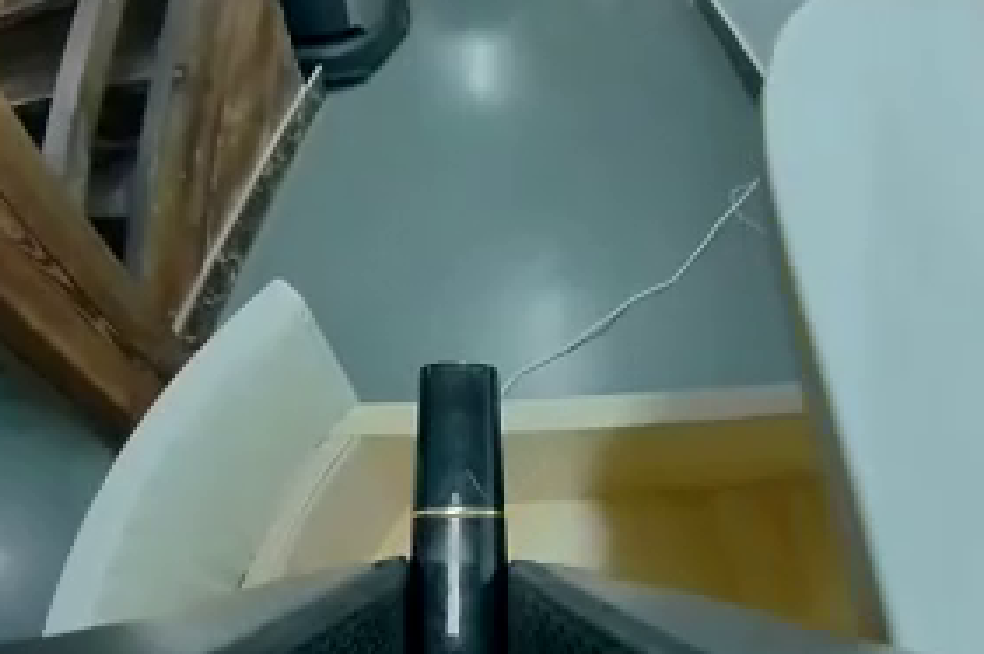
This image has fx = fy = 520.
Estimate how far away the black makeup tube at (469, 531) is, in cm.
11.5
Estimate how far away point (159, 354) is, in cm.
68.2
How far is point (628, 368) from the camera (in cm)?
95.9
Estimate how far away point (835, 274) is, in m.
0.080
